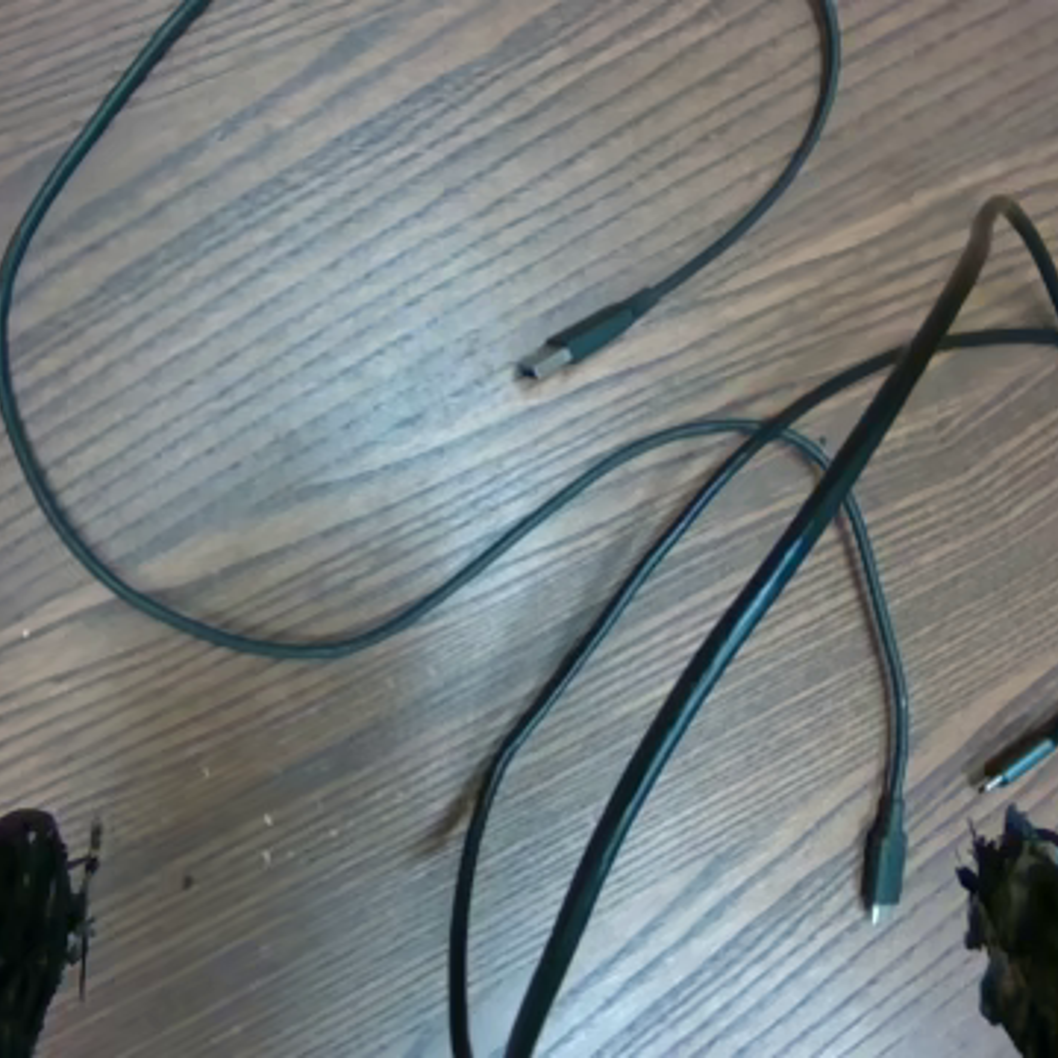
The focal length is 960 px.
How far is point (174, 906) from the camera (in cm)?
27.6
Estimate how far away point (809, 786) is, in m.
0.31
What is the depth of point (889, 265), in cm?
32.0
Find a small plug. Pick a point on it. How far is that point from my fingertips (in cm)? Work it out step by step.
Where the fingertips would meet: at (531, 868), depth ≈ 9.5 cm
Small plug: at (886, 841), depth ≈ 31.1 cm
Forward = object depth − fingertip depth = 31.1 − 9.5 = 21.6 cm
Right of the fingertips ≈ 11.3 cm
Down from the fingertips ≈ 6.8 cm
Straight-line distance = √(forward² + right² + down²) = √(21.6² + 11.3² + 6.8²) = 25.3 cm
